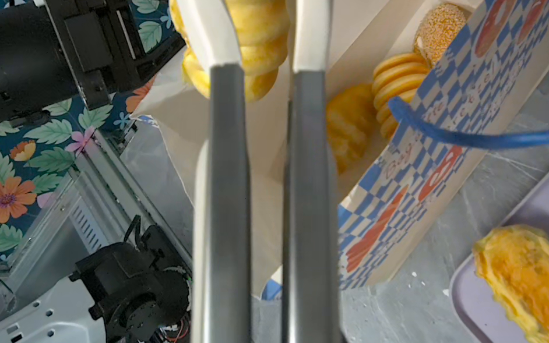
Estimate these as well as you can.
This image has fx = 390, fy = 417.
Of the surface at (59,2) and the surface at (546,2), the one in front from the camera's view is the surface at (59,2).
The depth of the surface at (411,304) is 41.8 centimeters.
The picture puts the surface at (365,99) at a depth of 44.4 centimeters.
As far as I can tell, the surface at (504,55) is 23.6 centimeters from the camera.
